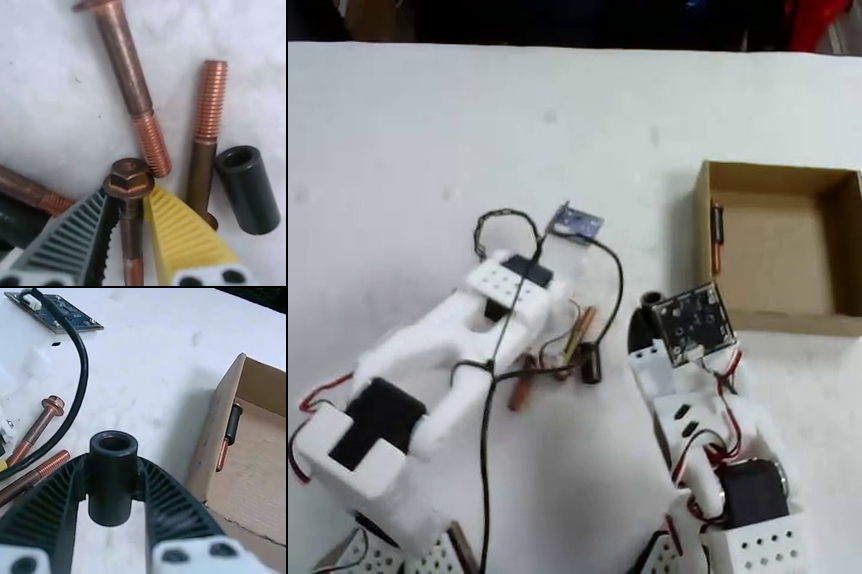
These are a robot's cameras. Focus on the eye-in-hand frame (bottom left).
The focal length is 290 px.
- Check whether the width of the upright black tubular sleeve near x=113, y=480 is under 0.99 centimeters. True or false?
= False
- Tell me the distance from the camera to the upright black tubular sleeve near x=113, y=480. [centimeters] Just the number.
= 11.9
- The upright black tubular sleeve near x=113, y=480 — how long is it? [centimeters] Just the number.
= 4.2
